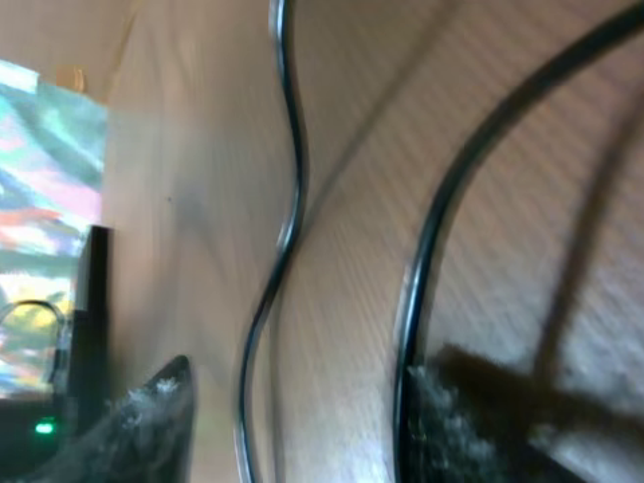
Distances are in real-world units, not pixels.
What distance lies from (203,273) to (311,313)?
0.094m

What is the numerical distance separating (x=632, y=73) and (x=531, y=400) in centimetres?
5.8

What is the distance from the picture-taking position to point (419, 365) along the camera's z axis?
98 mm

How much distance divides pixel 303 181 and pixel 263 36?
0.096m

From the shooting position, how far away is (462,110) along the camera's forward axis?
0.336 ft

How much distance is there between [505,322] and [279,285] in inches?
3.23

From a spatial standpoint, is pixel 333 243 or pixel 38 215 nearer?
pixel 333 243

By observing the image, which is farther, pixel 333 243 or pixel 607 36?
pixel 333 243

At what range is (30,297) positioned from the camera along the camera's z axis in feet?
3.236

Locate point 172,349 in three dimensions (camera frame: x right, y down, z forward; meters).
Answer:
(-0.079, 0.057, 0.224)

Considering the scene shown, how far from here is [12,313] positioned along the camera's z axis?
39.77 inches

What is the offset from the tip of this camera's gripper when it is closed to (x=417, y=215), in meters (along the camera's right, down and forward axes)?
(0.030, -0.041, 0.012)

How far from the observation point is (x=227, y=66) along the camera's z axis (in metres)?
0.238

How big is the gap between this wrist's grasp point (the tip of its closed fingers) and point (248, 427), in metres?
0.065

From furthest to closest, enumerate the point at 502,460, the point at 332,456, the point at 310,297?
the point at 310,297 → the point at 332,456 → the point at 502,460

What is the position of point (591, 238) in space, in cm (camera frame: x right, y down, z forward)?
(4.5, -0.1, 7.6)

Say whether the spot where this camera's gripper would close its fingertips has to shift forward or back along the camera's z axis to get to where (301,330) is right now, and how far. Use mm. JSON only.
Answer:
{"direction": "forward", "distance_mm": 41}

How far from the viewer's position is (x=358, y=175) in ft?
0.418

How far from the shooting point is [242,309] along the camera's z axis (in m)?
0.169

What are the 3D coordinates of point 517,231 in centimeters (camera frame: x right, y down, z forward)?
(3.7, -0.2, 8.6)

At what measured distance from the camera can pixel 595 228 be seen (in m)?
0.076

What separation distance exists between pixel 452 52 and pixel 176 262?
0.617 ft

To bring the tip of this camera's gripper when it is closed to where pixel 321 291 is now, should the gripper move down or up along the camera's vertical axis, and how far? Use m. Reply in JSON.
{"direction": "up", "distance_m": 0.019}

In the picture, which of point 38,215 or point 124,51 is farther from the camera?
point 38,215

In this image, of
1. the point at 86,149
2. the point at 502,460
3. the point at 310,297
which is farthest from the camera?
the point at 86,149

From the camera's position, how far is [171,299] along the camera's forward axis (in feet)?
0.792

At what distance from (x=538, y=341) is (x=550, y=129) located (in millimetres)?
39
